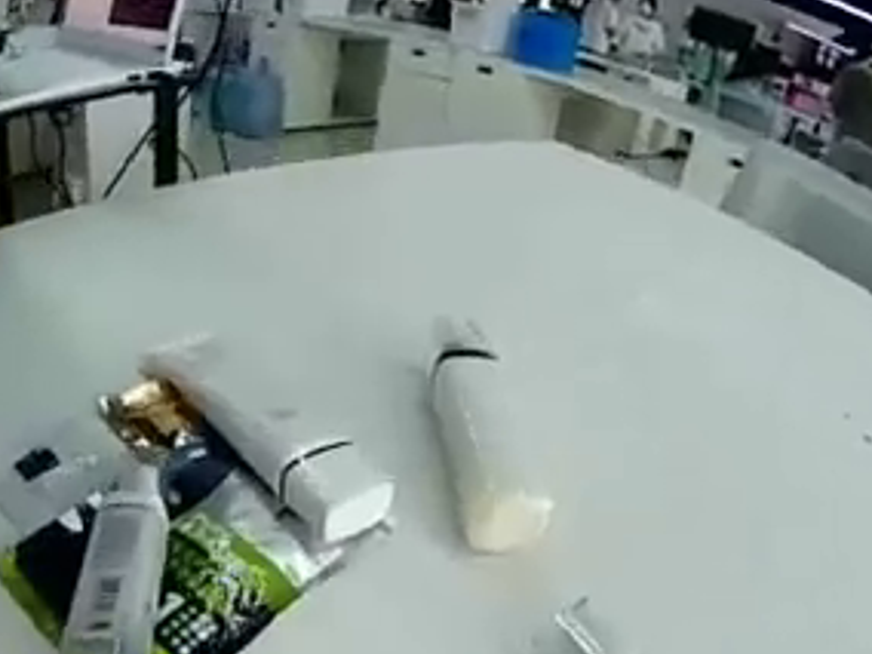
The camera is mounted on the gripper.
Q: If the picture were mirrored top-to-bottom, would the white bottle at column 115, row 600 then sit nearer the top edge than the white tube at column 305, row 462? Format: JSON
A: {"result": "yes"}
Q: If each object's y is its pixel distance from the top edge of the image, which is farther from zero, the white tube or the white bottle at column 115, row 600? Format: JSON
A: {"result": "the white bottle"}
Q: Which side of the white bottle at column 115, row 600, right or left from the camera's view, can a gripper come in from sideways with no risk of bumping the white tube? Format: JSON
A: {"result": "left"}
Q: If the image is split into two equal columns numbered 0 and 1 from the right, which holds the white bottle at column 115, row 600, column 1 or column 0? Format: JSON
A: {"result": "column 1"}
